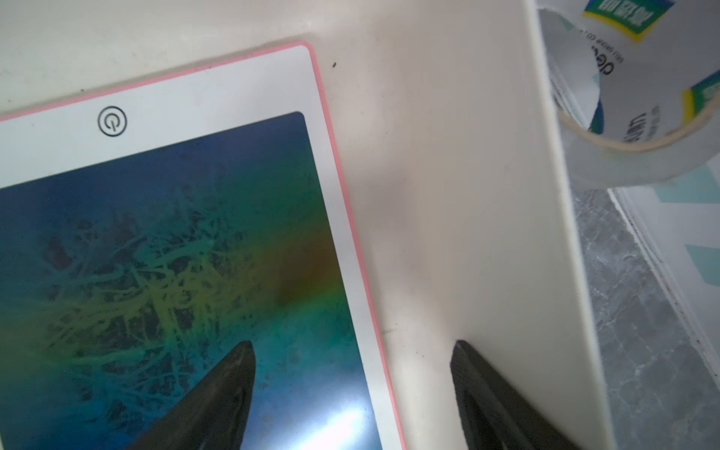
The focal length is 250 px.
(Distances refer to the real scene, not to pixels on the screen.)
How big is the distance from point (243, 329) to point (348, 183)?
8.2 centimetres

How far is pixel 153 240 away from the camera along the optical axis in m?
0.115

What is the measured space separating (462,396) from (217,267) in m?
0.113

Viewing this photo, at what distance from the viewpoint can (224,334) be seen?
119mm

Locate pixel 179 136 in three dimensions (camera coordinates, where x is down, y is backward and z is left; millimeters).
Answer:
(-35, -115, 80)

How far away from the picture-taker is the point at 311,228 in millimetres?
124

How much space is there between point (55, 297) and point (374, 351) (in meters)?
0.148

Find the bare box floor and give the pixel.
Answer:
(447,195)

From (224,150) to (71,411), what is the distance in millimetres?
134

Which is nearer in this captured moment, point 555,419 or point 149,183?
point 555,419

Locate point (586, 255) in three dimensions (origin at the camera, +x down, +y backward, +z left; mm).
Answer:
(19, -136, -126)

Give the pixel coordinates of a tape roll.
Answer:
[624,117]

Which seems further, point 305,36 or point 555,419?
point 305,36

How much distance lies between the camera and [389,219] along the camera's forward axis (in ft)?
0.421

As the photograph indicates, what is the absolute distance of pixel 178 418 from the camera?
6.2 centimetres

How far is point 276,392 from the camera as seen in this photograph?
121 mm

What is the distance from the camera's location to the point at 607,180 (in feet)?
0.296

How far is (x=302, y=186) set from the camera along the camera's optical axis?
0.401 ft
